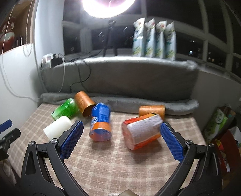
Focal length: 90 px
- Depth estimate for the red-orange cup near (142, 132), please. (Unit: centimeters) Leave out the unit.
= 20.0
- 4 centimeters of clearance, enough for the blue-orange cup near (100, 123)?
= no
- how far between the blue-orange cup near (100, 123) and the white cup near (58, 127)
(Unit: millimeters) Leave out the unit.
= 135
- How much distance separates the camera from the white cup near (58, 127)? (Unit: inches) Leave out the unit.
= 8.6
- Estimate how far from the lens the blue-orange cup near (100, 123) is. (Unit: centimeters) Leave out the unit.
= 24.4
